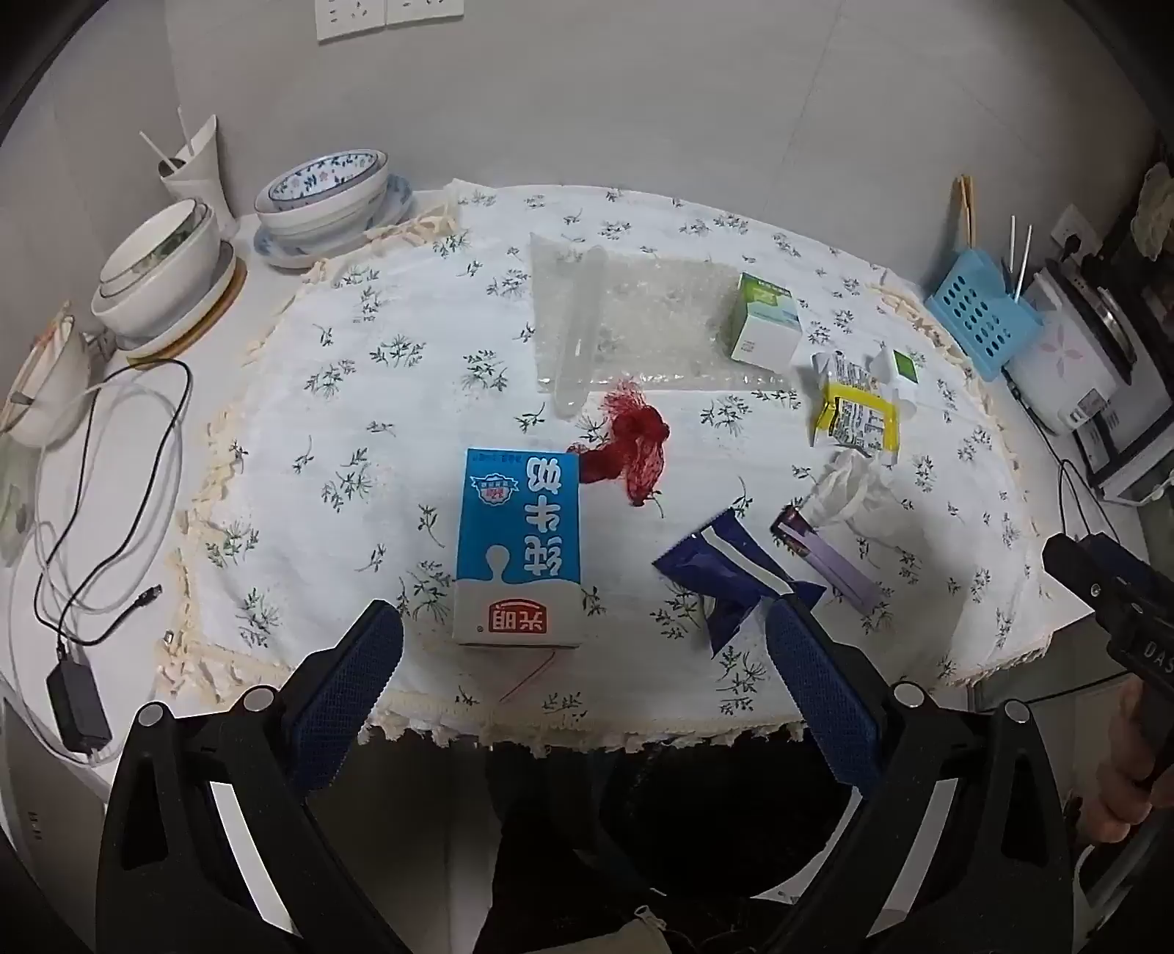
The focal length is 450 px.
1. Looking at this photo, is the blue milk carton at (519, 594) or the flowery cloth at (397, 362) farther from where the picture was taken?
The flowery cloth.
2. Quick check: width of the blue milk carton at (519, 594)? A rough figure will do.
0.06 meters.
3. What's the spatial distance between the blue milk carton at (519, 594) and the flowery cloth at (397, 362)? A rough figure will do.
0.22 meters.
